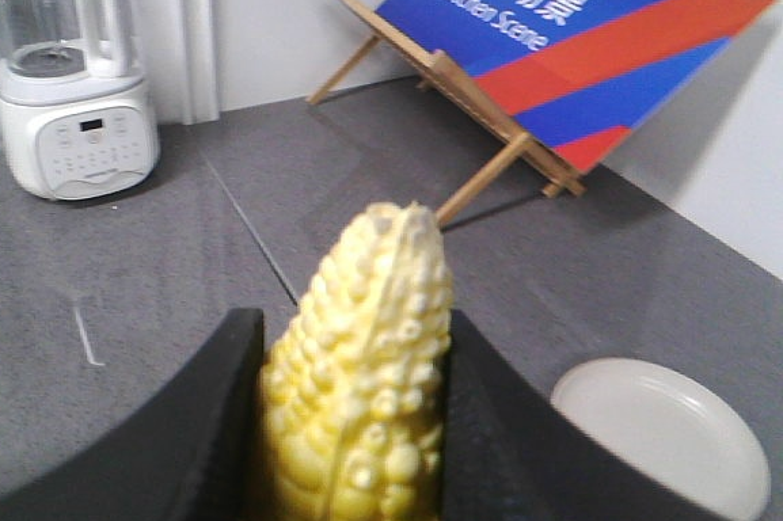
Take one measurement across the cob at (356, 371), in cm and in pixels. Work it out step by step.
True size ≈ 2.5 cm
Edges: (264, 366), (440, 376)
Size in the image = sqrt((440 - 264)^2 + (376 - 366)^2) = 176 px
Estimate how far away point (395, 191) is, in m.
1.02
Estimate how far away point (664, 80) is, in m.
0.81
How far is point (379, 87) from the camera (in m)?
1.31
